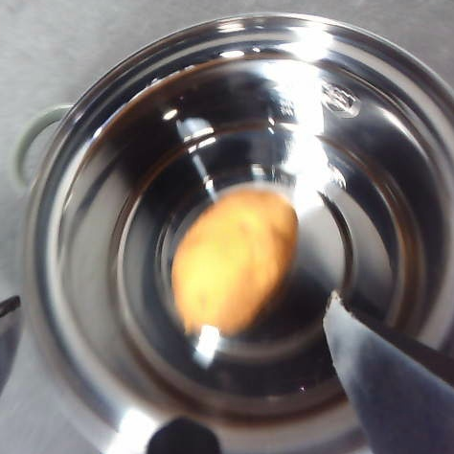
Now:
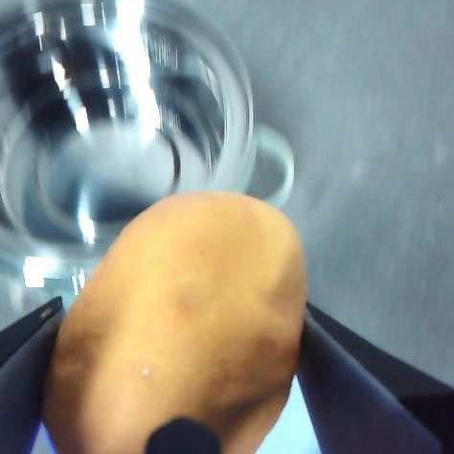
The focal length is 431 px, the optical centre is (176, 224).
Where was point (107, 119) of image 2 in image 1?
[249, 178]
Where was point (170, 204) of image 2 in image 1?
moved
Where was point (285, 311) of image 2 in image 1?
moved
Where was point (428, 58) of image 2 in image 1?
out of view
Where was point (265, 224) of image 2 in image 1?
moved
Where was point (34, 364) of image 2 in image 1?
on the gripper
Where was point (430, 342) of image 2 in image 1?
out of view
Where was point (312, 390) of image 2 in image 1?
on the gripper
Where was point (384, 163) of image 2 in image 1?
out of view
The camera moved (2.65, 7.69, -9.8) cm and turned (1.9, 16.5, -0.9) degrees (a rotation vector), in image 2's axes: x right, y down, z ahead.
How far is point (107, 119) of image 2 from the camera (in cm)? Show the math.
In image 1: (249, 178)
Lens distortion: small
With the camera's turn undone = (249, 178) rotated by (-1.9, -16.5, 0.9) degrees = (125, 193)
Parallax in y = 193 - 119 = 74 px
Pixels from centre = 193 - 224 = -31 px
Depth = (focal length * move down - pixels from centre * move ahead) / parallax = (431 * 7.69 - (-31) * (-9.8)) / 74 = (3314.39 - 303.8) / 74 = 3010.59 / 74 = 40.7 cm
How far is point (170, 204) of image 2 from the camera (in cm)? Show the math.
In image 1: it moved, so can't triangulate
Estimated depth: about 11.3 cm
